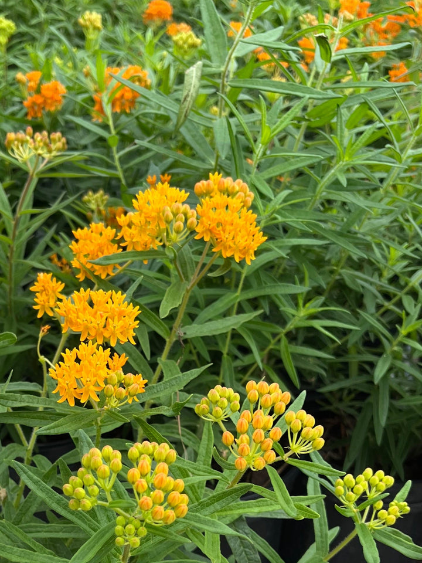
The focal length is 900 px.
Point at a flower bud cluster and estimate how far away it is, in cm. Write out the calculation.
Position in the image: (156, 484)
Endpoints: (144, 441), (167, 524)
Size in the image = sqrt((167 - 144)**2 + (524 - 441)**2) = 86 px
Real size ~ 3.9 cm
Distance = focal length * real size / size in the image = 900 * 3.9 / 86 = 40.8 cm
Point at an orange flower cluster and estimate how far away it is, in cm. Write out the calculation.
Position in the image: (228, 222)
Endpoints: (206, 182), (250, 261)
Size in the image = sqrt((250 - 206)**2 + (261 - 182)**2) = 90 px
Real size ~ 5.4 cm
Distance = focal length * real size / size in the image = 900 * 5.4 / 90 = 54.0 cm
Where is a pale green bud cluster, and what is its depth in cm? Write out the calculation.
Position in the image: (303, 432)
Endpoints: (291, 410), (313, 451)
Size in the image = sqrt((313 - 291)**2 + (451 - 410)**2) = 47 px
Real size ~ 2.4 cm
Distance = focal length * real size / size in the image = 900 * 2.4 / 47 = 46.0 cm
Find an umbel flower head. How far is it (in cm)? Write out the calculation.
Position in the image: (95, 377)
Endpoints: (50, 368), (143, 386)
Size in the image = sqrt((143 - 50)**2 + (386 - 368)**2) = 95 px
Real size ~ 4.9 cm
Distance = focal length * real size / size in the image = 900 * 4.9 / 95 = 46.4 cm
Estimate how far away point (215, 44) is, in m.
0.712
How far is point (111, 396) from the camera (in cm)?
46.9
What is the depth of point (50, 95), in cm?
81.8
